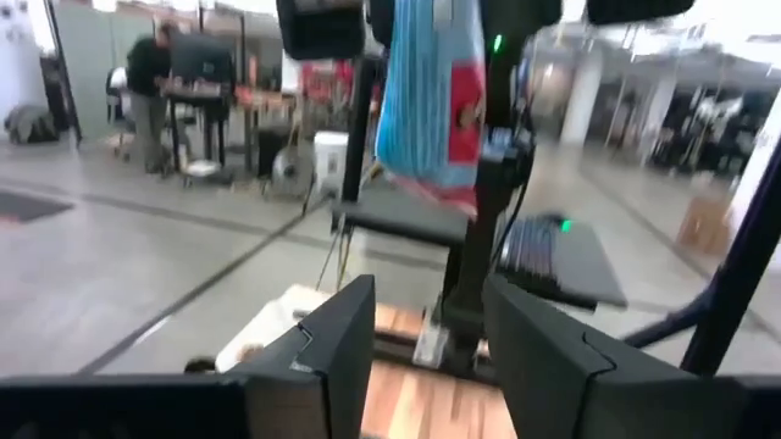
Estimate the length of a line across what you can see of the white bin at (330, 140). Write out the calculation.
Real size ≈ 59.0 cm
Edges: (330, 132), (330, 192)
Size in pixels = 192 - 132 = 60 px
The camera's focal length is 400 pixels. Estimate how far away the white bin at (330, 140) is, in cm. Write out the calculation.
Depth = focal length · real size / size in pixels = 400 · 59.0 / 60 = 393.3 cm
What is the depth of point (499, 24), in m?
0.155
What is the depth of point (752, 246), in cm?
53.0
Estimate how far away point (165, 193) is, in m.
3.884
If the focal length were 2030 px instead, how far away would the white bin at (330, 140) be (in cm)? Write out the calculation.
Depth = focal length · real size / size in pixels = 2030 · 59.0 / 60 = 1996.2 cm
